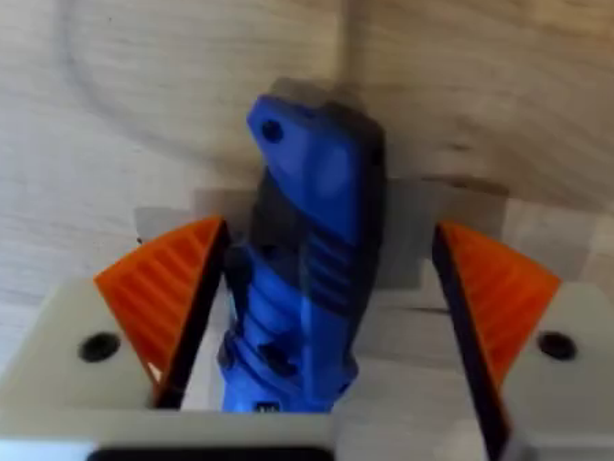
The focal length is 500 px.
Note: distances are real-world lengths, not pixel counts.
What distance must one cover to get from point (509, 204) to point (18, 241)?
0.20 m

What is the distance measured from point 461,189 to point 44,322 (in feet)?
0.50

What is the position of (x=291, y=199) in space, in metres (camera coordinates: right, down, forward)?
(-0.005, -0.010, 0.156)

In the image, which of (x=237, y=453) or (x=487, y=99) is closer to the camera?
(x=237, y=453)

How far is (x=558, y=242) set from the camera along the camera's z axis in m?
0.20

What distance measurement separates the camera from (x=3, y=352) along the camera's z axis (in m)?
0.23

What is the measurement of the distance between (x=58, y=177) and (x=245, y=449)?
0.13 metres

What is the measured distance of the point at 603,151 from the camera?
0.18 metres

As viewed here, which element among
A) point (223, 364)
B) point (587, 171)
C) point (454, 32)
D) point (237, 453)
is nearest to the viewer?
point (237, 453)

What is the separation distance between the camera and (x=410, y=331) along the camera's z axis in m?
0.23

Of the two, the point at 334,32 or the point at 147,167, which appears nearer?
the point at 334,32

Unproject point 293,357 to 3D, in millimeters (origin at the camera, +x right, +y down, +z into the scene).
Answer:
(-5, 46, 182)

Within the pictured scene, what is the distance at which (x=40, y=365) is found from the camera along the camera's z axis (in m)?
0.14

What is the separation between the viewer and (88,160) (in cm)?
18.8

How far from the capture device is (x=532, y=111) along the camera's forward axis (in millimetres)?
177

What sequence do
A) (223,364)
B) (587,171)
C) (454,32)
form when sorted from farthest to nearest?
1. (223,364)
2. (587,171)
3. (454,32)

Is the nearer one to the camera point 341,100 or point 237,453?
point 237,453

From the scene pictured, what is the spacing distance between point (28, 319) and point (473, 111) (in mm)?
205

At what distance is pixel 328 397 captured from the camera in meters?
0.21

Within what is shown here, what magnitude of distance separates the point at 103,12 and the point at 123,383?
11.6 cm

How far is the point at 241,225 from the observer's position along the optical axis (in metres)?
0.20

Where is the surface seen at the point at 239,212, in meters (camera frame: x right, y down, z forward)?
(-0.026, -0.007, 0.197)

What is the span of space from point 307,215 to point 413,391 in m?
0.13
